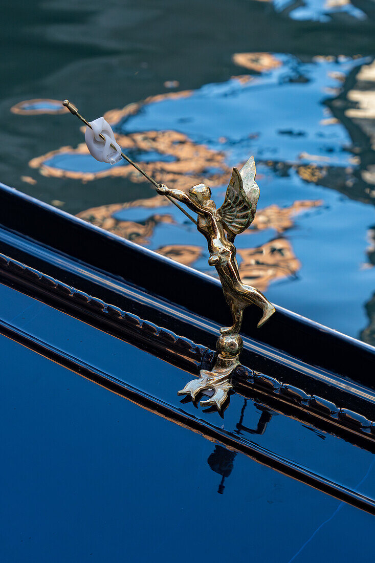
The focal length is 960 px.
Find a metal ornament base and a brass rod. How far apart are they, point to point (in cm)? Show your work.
Metal ornament base: pixel (217, 372), depth ≈ 88.2 cm
Brass rod: pixel (124, 157), depth ≈ 80.8 cm
Difference across the image ≈ 20.4 cm
Depth difference = 88.2 - 80.8 = 7.4 cm
Straight-line distance = √(difference across the image² + depth difference²) = √(20.4² + 7.4²) = 21.7 cm
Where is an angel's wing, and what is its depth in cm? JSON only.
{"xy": [240, 200], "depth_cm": 82.0}
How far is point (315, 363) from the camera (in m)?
0.938
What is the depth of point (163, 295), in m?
1.020
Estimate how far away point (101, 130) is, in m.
0.799
